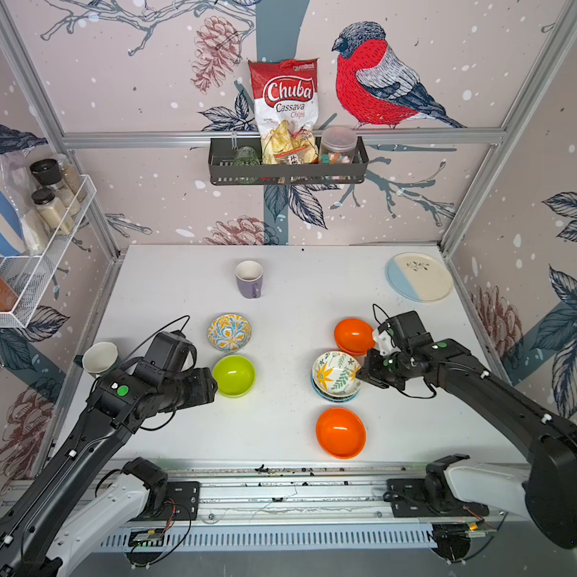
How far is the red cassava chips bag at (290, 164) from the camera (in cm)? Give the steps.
Physical size ~ 14.2 cm
Opposite edges: (263, 164), (317, 164)
Size in the image = 317 - 263 = 54 px
Focal length ~ 350 px
Depth = focal length * physical size / size in the image = 350 * 14.2 / 54 = 92.0 cm
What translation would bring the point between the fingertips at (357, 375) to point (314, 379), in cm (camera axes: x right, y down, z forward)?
-10.6, 0.5, -1.1
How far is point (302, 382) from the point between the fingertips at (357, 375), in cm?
14.9
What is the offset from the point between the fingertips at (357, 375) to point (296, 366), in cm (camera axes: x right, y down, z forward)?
-13.7, 0.4, 10.2
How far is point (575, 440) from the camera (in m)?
0.42
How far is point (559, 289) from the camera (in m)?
0.80
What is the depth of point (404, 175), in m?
1.10
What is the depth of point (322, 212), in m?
1.21
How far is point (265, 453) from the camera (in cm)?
82.1
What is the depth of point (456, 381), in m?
0.56
